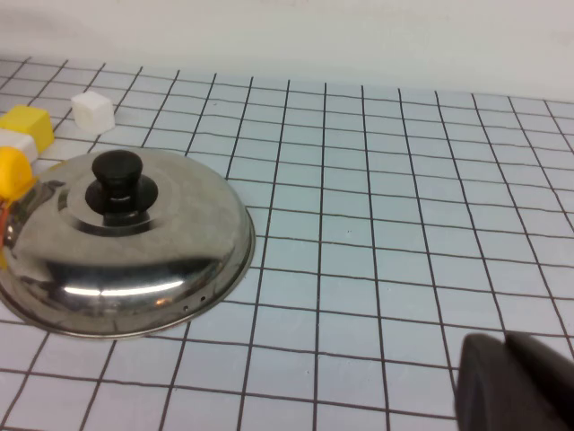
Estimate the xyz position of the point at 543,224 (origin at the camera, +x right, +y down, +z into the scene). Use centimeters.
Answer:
(25.2, -0.3, 53.4)

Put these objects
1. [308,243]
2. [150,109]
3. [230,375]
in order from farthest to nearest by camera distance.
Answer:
[150,109] > [308,243] > [230,375]

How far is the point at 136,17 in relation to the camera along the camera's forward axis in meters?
0.669

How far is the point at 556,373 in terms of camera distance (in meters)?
0.096

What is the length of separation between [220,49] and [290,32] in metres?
0.091

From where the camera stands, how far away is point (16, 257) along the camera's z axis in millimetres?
398

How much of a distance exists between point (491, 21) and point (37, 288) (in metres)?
0.572

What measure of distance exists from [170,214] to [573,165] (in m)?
0.457

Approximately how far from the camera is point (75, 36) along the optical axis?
68.8 cm

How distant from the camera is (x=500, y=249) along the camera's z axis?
1.644 feet

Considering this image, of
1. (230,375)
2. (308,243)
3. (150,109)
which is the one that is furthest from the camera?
(150,109)

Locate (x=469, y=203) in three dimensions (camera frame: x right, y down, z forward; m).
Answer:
(0.185, -0.024, 0.548)

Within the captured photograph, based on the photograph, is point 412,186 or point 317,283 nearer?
point 317,283

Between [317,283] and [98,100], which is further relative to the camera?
[98,100]

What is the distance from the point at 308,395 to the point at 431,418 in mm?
84

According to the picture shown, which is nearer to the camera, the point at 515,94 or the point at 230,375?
the point at 230,375

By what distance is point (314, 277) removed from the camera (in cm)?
45.4

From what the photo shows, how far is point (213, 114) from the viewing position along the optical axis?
0.630 m

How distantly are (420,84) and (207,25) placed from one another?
280mm

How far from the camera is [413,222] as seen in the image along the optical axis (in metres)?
0.518

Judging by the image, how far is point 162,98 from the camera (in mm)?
648

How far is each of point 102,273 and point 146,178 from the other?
3.70 inches

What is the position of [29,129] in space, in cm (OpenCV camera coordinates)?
(-24.5, -9.3, 52.6)
